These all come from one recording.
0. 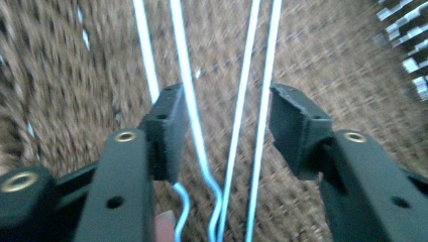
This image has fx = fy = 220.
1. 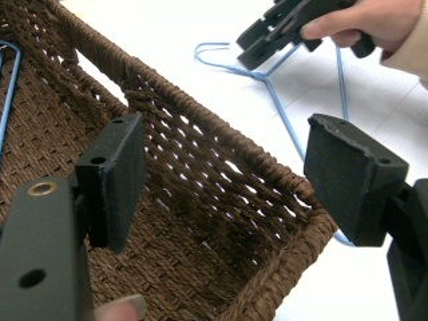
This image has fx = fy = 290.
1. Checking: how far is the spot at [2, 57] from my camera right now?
0.316 m.
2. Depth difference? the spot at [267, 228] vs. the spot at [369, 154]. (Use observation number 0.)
0.108 m.
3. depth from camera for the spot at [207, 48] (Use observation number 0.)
0.186 m.
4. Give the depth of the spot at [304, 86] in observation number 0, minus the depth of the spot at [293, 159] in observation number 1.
-0.109 m.
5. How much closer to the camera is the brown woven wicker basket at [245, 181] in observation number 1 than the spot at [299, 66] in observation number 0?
0.033 m.
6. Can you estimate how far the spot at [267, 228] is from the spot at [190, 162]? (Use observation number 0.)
0.080 m.
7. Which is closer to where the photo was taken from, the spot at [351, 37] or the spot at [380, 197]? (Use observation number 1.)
The spot at [380, 197].
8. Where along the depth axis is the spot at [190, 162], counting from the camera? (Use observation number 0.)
0.176 m.
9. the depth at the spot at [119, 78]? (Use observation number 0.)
0.180 m.
